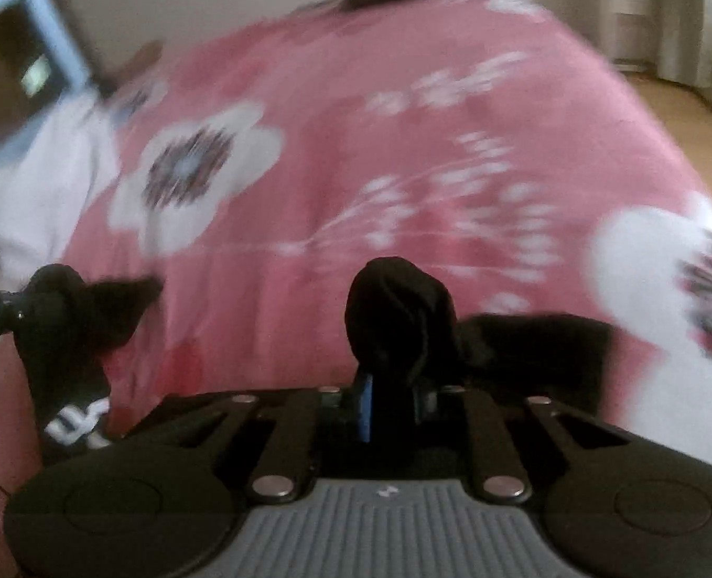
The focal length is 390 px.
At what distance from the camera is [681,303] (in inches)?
6.55

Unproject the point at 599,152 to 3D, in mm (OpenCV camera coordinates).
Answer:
(185, -109, 246)

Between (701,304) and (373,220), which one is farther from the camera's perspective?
(373,220)

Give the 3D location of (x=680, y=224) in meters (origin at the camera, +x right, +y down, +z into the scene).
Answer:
(0.215, -0.046, 0.193)

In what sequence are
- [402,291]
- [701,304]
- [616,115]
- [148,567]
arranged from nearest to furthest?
[148,567] < [402,291] < [701,304] < [616,115]

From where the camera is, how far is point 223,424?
76mm

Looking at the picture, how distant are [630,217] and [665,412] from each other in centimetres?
13.1

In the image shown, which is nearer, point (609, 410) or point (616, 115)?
point (609, 410)

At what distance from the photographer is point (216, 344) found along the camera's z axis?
0.827ft

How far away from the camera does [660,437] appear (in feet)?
0.446

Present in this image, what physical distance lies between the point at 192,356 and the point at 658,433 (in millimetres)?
284

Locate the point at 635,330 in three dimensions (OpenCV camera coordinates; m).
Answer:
(0.149, 0.021, 0.170)

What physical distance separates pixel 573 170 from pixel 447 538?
273 mm

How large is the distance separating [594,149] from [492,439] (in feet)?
0.904

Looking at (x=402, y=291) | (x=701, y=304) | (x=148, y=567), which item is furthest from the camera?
(x=701, y=304)

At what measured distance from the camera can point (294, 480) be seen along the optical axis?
0.199ft

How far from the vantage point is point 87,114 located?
0.415 m

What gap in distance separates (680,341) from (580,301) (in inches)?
2.57

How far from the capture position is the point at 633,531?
0.039m

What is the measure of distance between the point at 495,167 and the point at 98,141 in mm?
496

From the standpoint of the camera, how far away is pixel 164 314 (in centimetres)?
28.5

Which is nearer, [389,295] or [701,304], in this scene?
[389,295]

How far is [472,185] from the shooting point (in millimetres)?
262
